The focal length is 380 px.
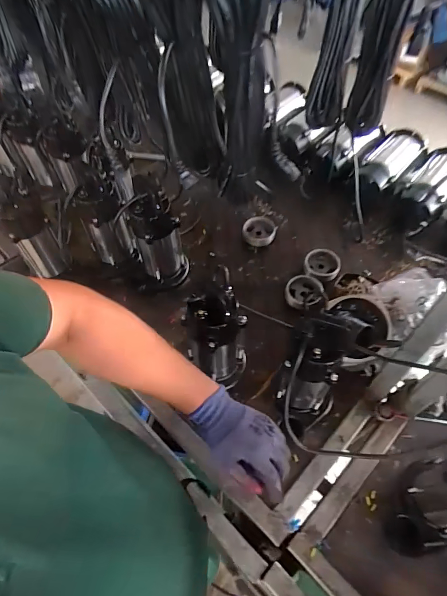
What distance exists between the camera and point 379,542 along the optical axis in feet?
2.120

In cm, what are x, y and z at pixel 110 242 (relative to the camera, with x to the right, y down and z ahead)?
(-25.8, -12.7, 85.9)

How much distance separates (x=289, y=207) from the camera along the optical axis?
1.122 m

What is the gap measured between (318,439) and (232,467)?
0.927 ft

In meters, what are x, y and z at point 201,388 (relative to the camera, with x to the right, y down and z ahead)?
(-0.031, 0.129, 0.534)

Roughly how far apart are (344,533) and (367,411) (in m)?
0.225

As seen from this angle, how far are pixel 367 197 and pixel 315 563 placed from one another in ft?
2.826

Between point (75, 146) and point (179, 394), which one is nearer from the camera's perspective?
point (179, 394)

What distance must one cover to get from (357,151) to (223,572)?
1408mm

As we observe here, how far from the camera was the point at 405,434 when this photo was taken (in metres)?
0.760

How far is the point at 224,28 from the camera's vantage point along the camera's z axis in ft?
1.304

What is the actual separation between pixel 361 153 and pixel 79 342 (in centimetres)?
95.0

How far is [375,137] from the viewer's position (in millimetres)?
1118

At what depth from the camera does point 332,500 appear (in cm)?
69.7

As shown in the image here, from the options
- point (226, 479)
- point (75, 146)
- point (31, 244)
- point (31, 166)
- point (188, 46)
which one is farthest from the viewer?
point (31, 166)

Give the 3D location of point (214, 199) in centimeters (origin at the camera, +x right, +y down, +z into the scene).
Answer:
(-2.7, -28.7, 109.0)

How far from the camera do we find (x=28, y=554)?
0.244 m

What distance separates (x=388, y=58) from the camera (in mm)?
622

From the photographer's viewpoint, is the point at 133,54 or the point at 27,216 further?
the point at 27,216

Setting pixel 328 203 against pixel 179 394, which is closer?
pixel 179 394

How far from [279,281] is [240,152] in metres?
0.442

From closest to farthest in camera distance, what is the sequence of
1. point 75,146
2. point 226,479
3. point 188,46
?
point 188,46 → point 226,479 → point 75,146

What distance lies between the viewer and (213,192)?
110.0 centimetres
